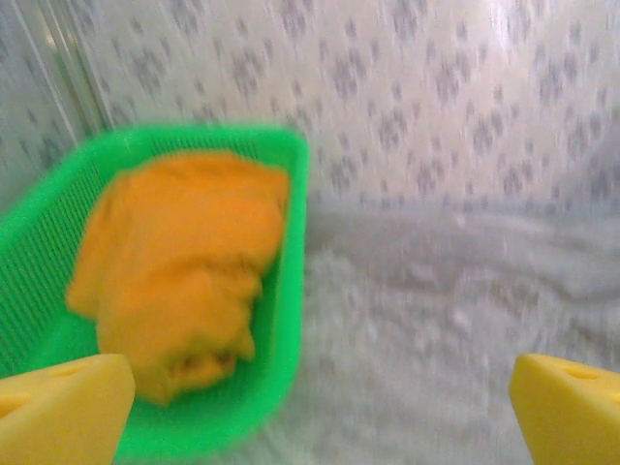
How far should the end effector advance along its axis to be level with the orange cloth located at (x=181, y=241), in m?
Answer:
Something like 0.228 m.
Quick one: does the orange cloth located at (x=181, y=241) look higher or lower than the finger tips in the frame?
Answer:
In the frame, the orange cloth located at (x=181, y=241) appears higher than the finger tips.
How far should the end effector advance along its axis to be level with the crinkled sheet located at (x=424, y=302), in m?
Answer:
Something like 0.249 m.
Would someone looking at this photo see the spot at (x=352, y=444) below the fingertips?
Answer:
Yes.
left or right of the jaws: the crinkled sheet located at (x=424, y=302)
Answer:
Right, judging by the image.
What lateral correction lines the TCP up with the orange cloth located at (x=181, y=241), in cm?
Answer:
12.1 cm to the left, approximately.
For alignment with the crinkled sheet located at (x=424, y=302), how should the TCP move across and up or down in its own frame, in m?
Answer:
Move the gripper 0.107 m to the right and 0.158 m down.
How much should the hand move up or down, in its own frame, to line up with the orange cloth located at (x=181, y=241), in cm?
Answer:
For the arm to point straight at the orange cloth located at (x=181, y=241), its up/down shift in the end effector's frame is 7.9 cm down.
